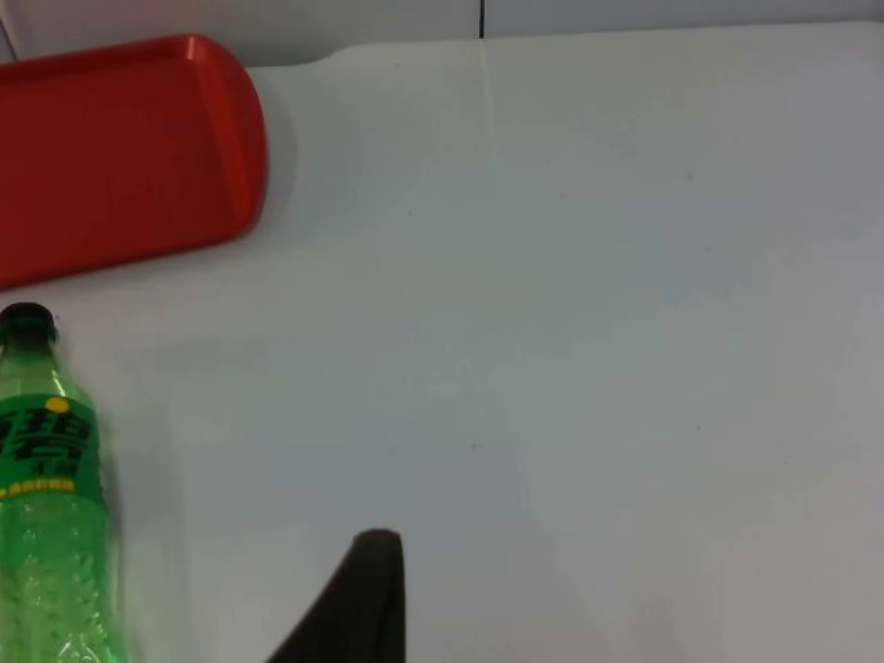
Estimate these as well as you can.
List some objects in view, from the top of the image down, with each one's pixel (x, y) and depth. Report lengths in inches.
1. red plastic tray: [112, 155]; 24.9 in
2. green plastic bottle: [57, 602]; 14.7 in

